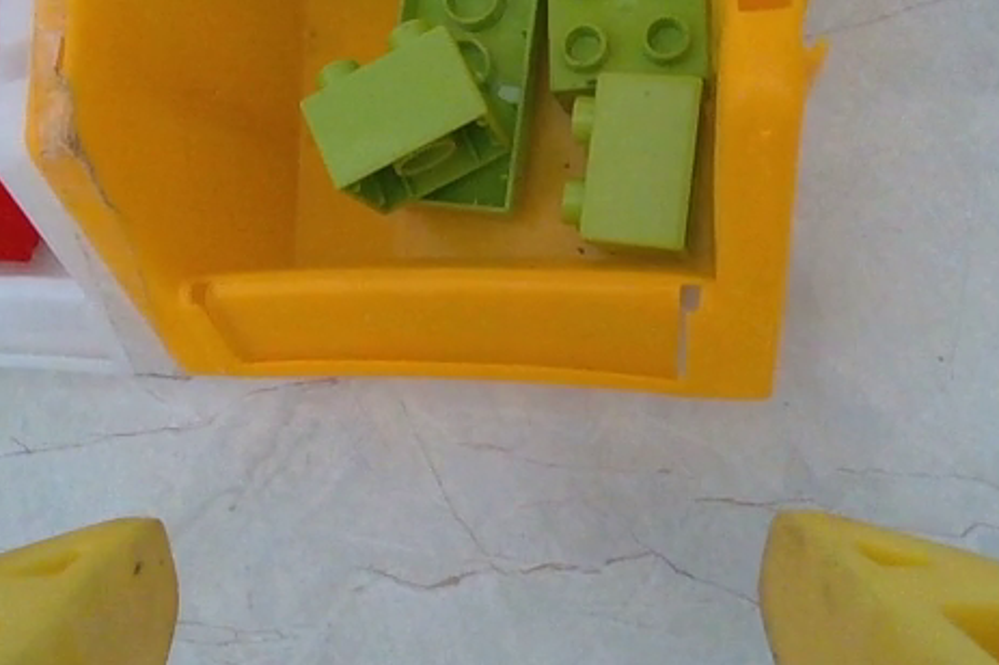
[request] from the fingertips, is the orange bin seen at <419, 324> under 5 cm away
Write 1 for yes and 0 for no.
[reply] 0
